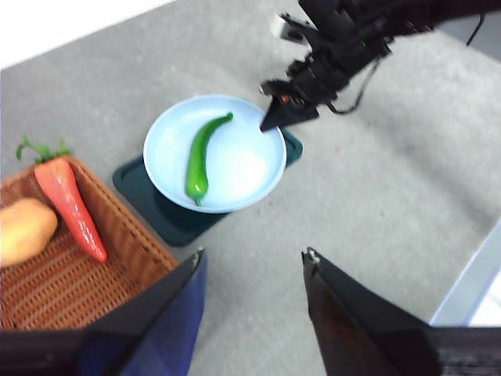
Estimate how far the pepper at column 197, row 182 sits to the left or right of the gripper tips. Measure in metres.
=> Left: 0.082 metres
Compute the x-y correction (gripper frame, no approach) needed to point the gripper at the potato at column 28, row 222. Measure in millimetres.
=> Left: 260 millimetres, down: 107 millimetres
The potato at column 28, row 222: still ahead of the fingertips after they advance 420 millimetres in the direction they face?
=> No
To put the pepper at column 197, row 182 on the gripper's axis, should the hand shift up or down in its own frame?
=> Down
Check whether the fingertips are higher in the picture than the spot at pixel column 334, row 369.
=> Yes
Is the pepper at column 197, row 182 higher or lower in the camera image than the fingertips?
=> Higher
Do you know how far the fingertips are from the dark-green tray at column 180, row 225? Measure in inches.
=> ~14.4 inches
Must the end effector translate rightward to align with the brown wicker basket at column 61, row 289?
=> No
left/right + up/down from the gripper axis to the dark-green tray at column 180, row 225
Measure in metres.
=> Left: 0.104 metres, down: 0.144 metres
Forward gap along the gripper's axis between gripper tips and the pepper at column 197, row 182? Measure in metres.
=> ~0.350 metres
